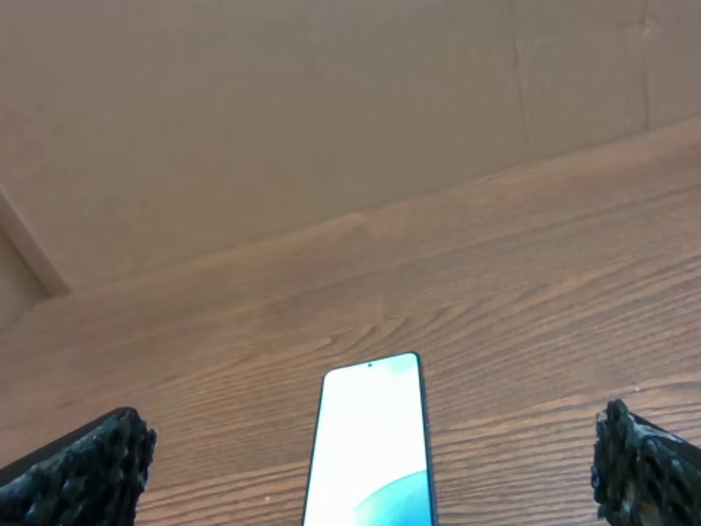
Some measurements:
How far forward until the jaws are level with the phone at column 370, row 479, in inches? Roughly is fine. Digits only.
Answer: 5
